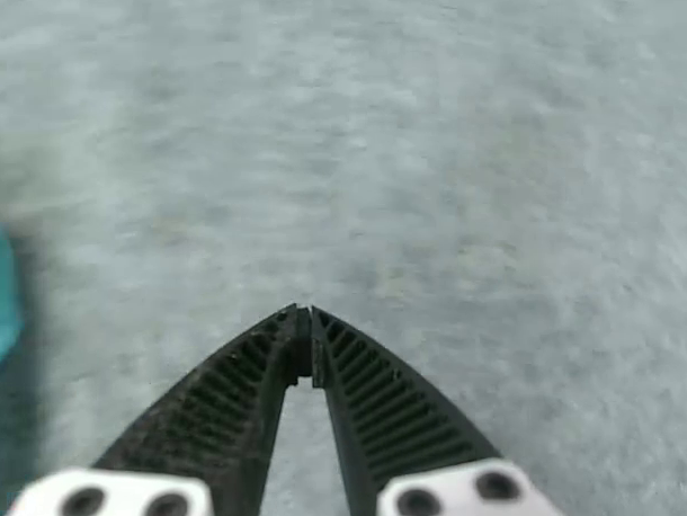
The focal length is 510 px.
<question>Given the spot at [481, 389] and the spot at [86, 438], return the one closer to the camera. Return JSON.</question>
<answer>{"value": "spot at [86, 438]"}</answer>
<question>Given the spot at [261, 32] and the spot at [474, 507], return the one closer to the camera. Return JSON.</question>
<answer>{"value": "spot at [474, 507]"}</answer>
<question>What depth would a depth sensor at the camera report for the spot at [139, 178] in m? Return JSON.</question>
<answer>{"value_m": 0.170}</answer>
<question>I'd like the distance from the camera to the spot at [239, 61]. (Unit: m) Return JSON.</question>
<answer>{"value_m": 0.181}</answer>
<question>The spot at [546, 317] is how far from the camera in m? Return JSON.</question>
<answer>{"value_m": 0.195}</answer>
